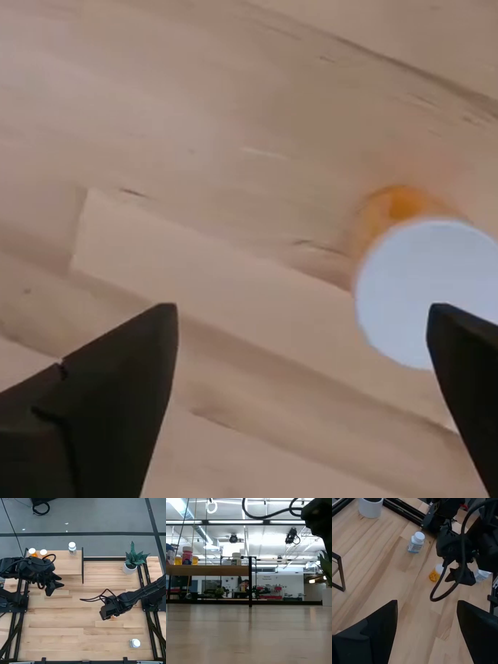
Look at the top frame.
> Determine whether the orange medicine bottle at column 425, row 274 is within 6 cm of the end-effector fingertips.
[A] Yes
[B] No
A
